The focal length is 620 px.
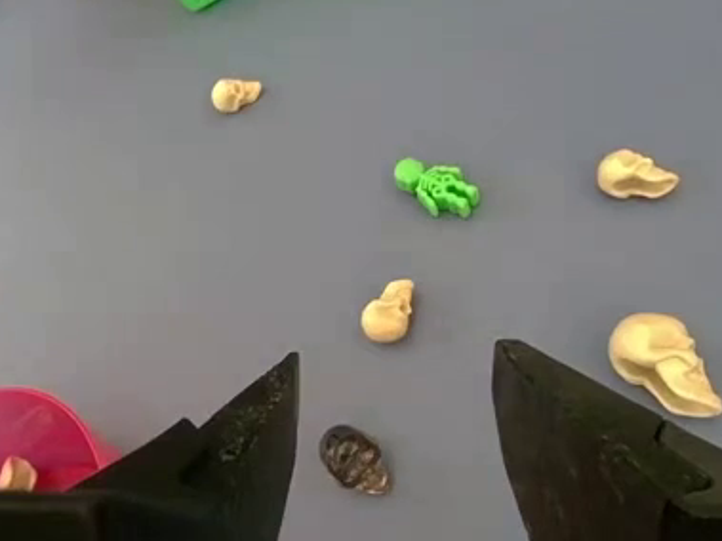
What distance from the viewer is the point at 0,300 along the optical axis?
0.29m

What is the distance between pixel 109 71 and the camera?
0.36 metres

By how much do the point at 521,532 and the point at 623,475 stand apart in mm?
128

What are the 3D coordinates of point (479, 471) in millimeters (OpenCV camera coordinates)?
(36, 62, 193)

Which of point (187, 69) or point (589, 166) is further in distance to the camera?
point (187, 69)

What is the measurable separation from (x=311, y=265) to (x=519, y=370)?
162 millimetres

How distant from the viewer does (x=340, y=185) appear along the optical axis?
0.26 meters

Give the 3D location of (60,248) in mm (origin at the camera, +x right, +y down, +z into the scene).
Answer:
(-150, -11, 298)

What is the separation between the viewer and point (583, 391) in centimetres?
8.5

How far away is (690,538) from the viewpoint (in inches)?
2.26

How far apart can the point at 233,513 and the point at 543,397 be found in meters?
0.04

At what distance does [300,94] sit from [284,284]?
0.340ft

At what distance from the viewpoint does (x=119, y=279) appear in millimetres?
276

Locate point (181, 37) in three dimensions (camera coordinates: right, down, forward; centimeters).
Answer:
(-10.4, -13.5, 34.9)

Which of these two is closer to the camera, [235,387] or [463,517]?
[463,517]

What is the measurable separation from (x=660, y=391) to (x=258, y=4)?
284 millimetres

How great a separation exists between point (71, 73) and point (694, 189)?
34.3cm

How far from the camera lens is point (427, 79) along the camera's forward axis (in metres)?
0.28

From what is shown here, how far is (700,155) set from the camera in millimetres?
221

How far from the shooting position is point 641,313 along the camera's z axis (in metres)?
0.20

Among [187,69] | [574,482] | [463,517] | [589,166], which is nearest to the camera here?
[574,482]

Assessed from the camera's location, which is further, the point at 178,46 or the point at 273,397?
the point at 178,46

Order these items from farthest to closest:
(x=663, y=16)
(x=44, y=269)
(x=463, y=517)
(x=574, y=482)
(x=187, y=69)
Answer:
(x=187, y=69) → (x=44, y=269) → (x=663, y=16) → (x=463, y=517) → (x=574, y=482)
